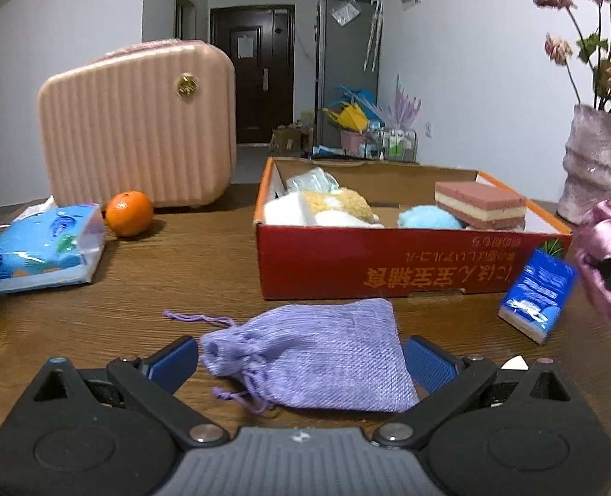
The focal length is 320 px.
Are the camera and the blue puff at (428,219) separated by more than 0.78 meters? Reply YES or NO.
NO

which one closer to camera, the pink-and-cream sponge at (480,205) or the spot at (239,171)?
the pink-and-cream sponge at (480,205)

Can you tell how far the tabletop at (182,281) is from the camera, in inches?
around 11.7 inches

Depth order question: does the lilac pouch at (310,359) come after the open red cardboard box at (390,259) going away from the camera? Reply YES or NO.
NO

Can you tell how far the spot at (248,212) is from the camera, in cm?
around 44.7 centimeters

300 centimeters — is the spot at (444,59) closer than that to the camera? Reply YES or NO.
YES

